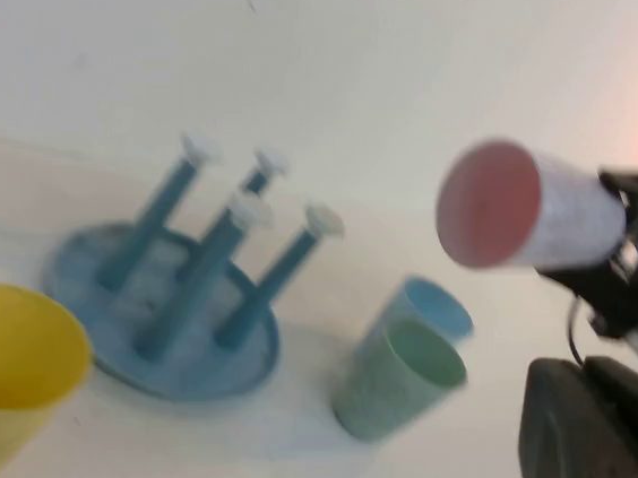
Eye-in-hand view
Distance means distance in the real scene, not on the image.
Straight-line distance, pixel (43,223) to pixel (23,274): 7 centimeters.
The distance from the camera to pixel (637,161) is 101 centimeters.
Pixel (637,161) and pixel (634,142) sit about 4 centimeters from each other.
